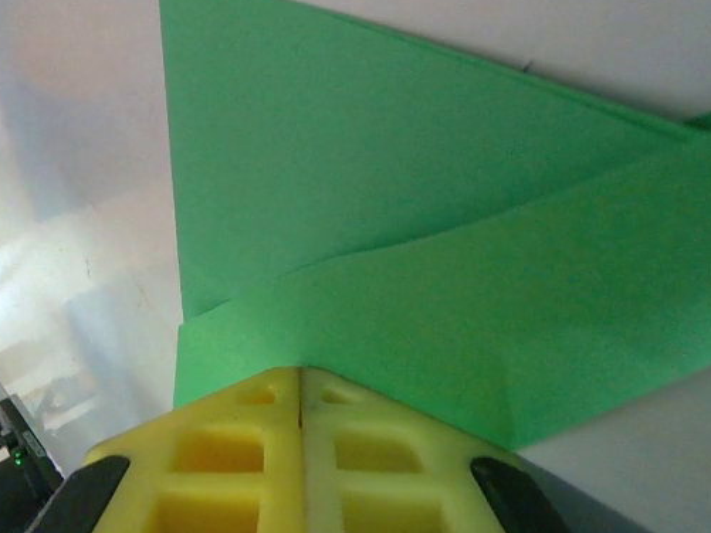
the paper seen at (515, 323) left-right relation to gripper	right
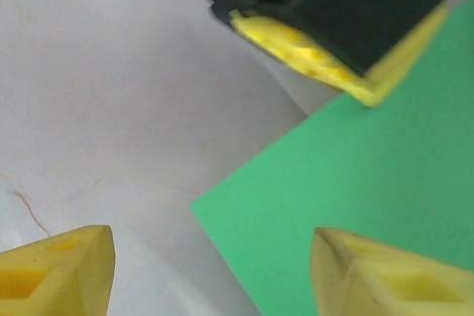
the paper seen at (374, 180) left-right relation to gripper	right
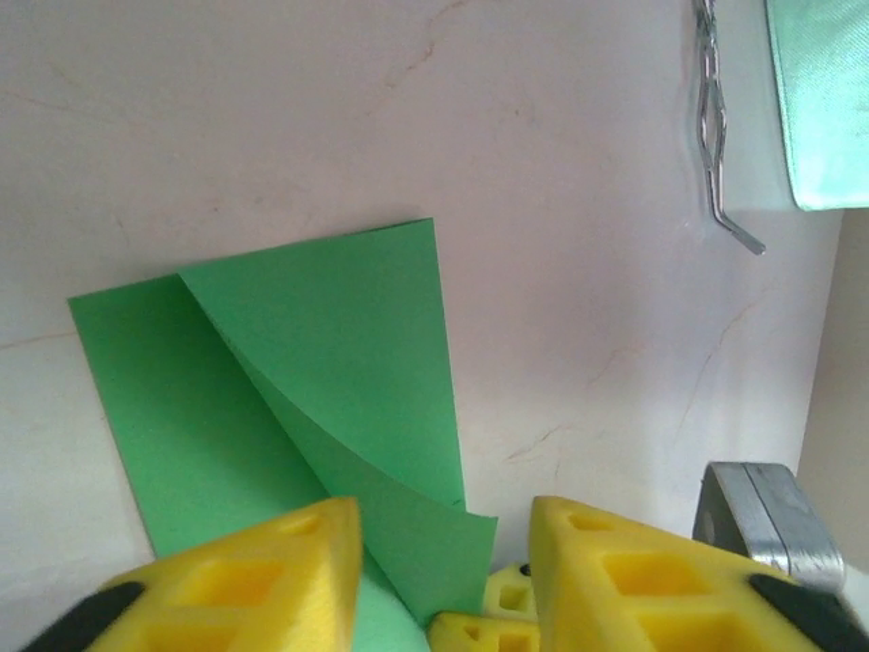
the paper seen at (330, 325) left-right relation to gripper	left
